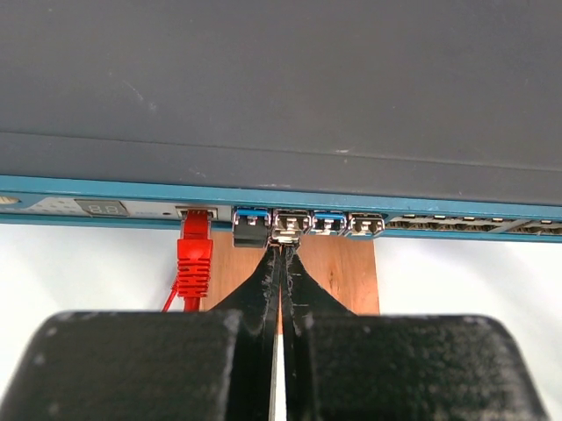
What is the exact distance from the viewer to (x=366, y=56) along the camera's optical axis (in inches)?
5.87

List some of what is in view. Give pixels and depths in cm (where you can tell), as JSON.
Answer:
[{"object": "red cable", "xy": [194, 256]}, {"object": "switch", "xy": [281, 96], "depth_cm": 13.5}, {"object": "small silver plug", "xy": [287, 231], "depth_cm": 13.4}]

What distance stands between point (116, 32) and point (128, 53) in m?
0.01

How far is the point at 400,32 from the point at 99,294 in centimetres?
38.8

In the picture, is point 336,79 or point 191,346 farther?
point 336,79

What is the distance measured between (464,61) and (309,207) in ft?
0.35

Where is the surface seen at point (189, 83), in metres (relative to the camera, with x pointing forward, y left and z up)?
(0.130, 0.036, 0.049)

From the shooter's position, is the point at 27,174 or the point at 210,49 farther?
the point at 210,49

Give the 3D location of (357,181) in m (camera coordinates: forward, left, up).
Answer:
(0.127, -0.027, 0.012)

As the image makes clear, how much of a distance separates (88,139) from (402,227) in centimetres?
13.4

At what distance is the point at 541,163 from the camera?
145 millimetres

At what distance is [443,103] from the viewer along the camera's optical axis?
0.15 m

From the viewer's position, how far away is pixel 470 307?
17.35 inches

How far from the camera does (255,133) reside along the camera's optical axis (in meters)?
0.13

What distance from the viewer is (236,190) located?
0.12 metres

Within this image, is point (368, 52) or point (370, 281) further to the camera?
point (370, 281)

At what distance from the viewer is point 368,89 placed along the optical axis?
0.468ft

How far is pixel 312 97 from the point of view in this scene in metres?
0.14
